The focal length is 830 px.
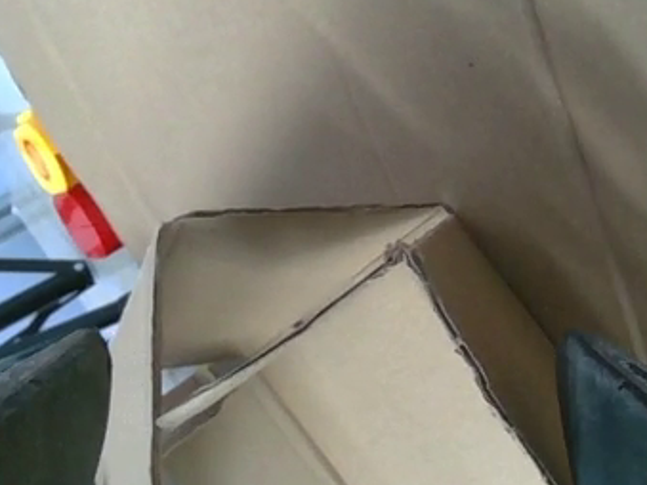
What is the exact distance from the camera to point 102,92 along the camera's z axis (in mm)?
328

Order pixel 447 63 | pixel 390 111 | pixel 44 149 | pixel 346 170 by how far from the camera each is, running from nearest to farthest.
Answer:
pixel 447 63 < pixel 390 111 < pixel 346 170 < pixel 44 149

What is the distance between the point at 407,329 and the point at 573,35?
12.4cm

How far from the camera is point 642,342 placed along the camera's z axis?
0.171m

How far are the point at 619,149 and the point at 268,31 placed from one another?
10.4 centimetres

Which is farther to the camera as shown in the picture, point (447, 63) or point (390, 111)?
point (390, 111)

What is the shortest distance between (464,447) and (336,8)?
0.469ft

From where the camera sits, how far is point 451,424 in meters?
0.257

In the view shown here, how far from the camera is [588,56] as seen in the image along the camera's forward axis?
142 mm

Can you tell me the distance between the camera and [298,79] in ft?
0.717

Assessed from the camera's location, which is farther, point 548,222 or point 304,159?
point 304,159

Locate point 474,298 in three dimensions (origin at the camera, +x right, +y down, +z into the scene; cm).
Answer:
(3.4, 1.3, 18.4)

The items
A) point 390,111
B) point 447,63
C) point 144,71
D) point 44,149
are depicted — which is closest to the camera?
point 447,63

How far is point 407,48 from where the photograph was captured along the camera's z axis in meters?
0.179

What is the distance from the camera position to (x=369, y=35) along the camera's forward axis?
186 mm

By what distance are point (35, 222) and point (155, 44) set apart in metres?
0.517

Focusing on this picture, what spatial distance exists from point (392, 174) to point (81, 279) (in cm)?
44.7

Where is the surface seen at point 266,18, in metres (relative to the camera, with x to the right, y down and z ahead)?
(-0.015, -0.058, 0.214)

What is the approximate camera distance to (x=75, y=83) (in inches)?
13.63

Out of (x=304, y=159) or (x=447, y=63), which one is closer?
(x=447, y=63)

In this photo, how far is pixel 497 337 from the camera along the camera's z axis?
0.179 meters

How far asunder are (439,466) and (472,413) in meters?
0.046

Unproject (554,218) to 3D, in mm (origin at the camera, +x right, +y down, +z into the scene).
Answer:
(49, -5, 172)
